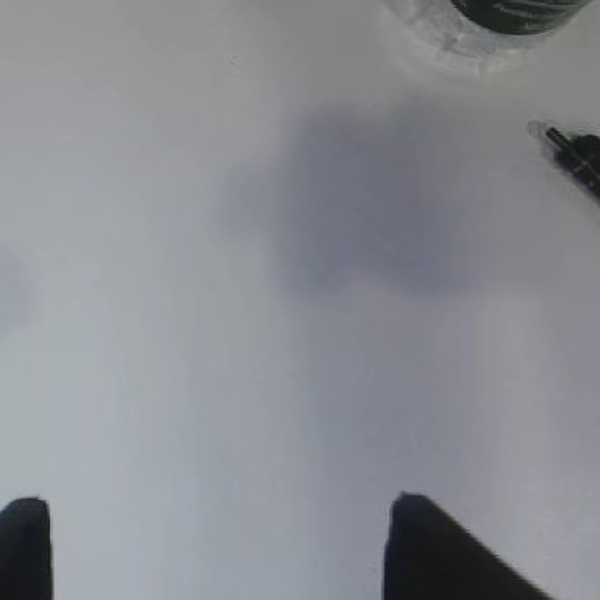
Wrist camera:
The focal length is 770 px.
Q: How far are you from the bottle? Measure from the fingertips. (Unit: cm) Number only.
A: 24.5
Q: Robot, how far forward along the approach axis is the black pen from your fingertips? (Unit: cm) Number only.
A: 19.1
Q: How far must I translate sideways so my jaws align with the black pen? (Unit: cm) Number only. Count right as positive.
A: 13.6
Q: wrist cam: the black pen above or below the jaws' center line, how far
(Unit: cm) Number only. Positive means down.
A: -3.7
